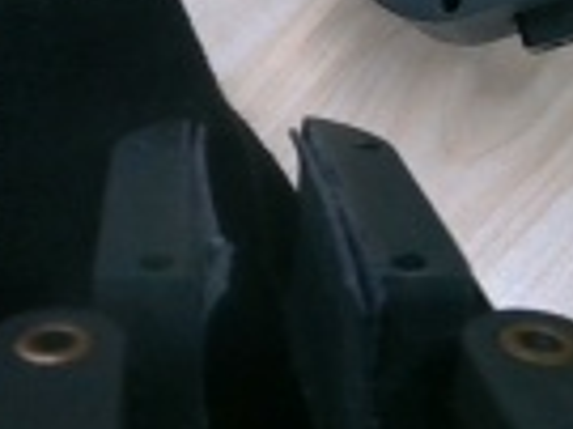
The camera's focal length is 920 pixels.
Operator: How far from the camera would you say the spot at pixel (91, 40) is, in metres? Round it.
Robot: Approx. 0.10 m
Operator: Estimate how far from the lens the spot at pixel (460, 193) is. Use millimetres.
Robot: Approx. 164 mm
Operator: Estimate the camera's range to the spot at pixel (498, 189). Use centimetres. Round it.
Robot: Approx. 17 cm
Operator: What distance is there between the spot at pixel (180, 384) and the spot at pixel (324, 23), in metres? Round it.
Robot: Approx. 0.10 m
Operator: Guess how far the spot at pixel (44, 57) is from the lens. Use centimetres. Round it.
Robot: Approx. 10 cm
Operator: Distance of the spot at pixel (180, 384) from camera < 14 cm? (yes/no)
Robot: Yes
